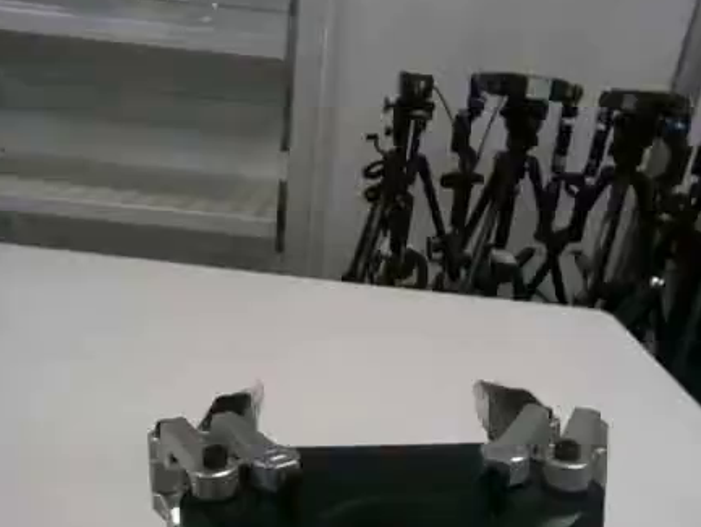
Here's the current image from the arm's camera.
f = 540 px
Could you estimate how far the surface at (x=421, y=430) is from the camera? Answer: 1.4 feet.
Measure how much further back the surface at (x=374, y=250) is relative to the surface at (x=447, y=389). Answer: 2.5 feet, approximately.
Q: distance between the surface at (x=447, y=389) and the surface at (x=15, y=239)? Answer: Around 4.9 feet, point to point.
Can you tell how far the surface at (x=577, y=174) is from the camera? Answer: The depth is 4.5 feet.
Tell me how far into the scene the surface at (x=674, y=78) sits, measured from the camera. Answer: About 5.2 feet.
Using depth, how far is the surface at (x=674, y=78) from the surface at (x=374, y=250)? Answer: Roughly 3.5 feet.
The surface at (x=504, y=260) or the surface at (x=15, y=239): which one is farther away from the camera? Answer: The surface at (x=15, y=239) is farther.
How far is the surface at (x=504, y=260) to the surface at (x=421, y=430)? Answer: I'd say 3.2 feet.
